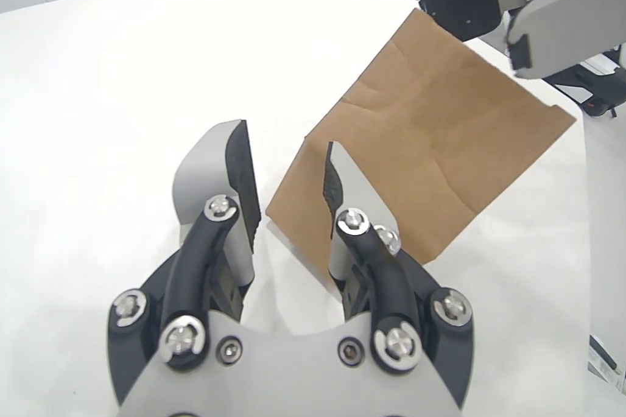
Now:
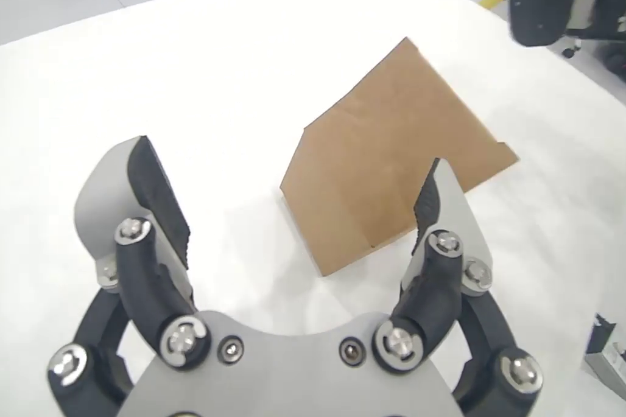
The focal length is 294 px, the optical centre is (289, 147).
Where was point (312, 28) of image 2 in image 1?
[281, 25]
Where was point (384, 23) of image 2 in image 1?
[351, 23]
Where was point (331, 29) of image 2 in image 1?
[301, 27]
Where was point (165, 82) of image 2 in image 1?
[124, 77]
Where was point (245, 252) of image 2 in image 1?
hidden
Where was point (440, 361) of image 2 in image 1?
hidden
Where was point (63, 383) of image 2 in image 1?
on the gripper
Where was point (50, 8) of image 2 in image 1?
out of view
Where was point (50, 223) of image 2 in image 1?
out of view
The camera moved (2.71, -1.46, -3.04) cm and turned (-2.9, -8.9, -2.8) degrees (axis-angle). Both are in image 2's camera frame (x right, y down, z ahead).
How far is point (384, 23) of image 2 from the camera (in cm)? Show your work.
Same point in image 1: (351, 23)
Lens distortion: small
Without the rotation = (351, 23) rotated by (2.9, 8.9, 2.8) degrees = (410, 3)
Disparity in x = 410 - 384 = 26 px
Pixels from centre = 410 - 289 = 121 px
Depth = (focal length · move right - pixels from centre · move ahead) / disparity = (294 · 2.71 - 121 · (-3.04)) / 26 = (796.74 - (-367.84)) / 26 = 1164.58 / 26 = 44.8 cm
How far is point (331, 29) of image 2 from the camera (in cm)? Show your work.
Same point in image 1: (301, 27)
Lens distortion: small
Without the rotation = (301, 27) rotated by (2.9, 8.9, 2.8) degrees = (355, 8)
Disparity in x = 355 - 331 = 24 px
Pixels from centre = 355 - 289 = 66 px
Depth = (focal length · move right - pixels from centre · move ahead) / disparity = (294 · 2.71 - 66 · (-3.04)) / 24 = (796.74 - (-200.64)) / 24 = 997.38 / 24 = 41.6 cm
